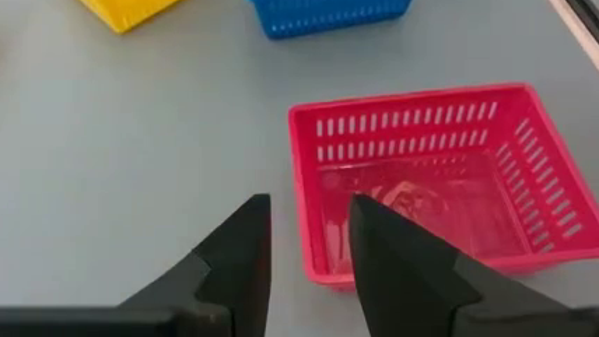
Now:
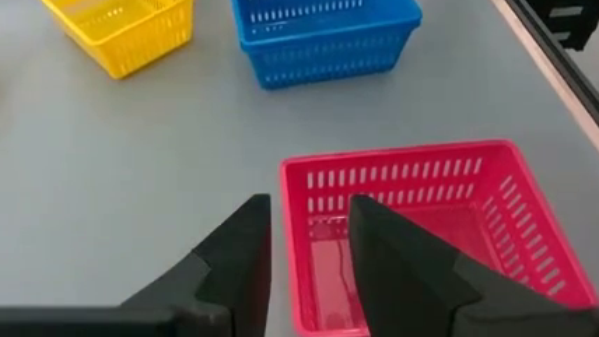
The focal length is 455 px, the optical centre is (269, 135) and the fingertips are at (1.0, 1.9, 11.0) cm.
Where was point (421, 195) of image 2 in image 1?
[434, 141]
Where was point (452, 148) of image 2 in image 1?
[466, 93]
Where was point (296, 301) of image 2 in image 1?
[306, 245]
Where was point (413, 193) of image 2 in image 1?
[425, 140]
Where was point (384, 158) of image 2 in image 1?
[395, 104]
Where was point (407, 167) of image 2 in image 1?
[420, 112]
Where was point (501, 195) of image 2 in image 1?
[517, 140]
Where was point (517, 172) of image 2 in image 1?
[534, 116]
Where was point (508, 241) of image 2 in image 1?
[522, 186]
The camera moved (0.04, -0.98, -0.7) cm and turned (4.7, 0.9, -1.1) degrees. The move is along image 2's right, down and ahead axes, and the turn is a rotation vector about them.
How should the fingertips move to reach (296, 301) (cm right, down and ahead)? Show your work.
Same point in image 1: (306, 245)
Lens distortion: small
Corrected for the turn = (306, 245) rotated by (-4.7, -0.9, 1.1) degrees = (297, 286)
Parallax in y = 286 - 301 = -15 px
Pixels from centre = 286 - 135 = 151 px
Depth = (focal length · move down - pixels from centre · move ahead) / parallax = (455 · (-0.98) - 151 · (-0.7)) / (-15) = (-445.9 - (-105.7)) / (-15) = -340.2 / (-15) = 22.7 cm
Right of the camera = (x - centre x) · depth / focal length = (296 - 269) · 22.7 / 455 = 1.3 cm
Down from the camera = (y - centre y) · depth / focal length = (301 - 135) · 22.7 / 455 = 8.3 cm
Offset = (right, down, depth) - fingertips = (1.3, 8.3, 22.7) - (1.0, 1.9, 11.0) = (0.3, 6.4, 11.7) cm
Would closing now pinch that exact spot? no
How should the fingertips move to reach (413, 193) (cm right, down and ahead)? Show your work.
Same point in image 1: (425, 140)
Lens distortion: small
Corrected for the turn = (425, 140) rotated by (-4.7, -0.9, 1.1) degrees = (417, 180)
Parallax in y = 180 - 193 = -13 px
Pixels from centre = 180 - 135 = 45 px
Depth = (focal length · move down - pixels from centre · move ahead) / parallax = (455 · (-0.98) - 45 · (-0.7)) / (-13) = (-445.9 - (-31.5)) / (-13) = -414.4 / (-13) = 31.9 cm
Right of the camera = (x - centre x) · depth / focal length = (413 - 269) · 31.9 / 455 = 10.1 cm
Down from the camera = (y - centre y) · depth / focal length = (193 - 135) · 31.9 / 455 = 4.1 cm
Offset = (right, down, depth) - fingertips = (10.1, 4.1, 31.9) - (1.0, 1.9, 11.0) = (9.1, 2.2, 20.9) cm
Would closing now pinch that exact spot? no
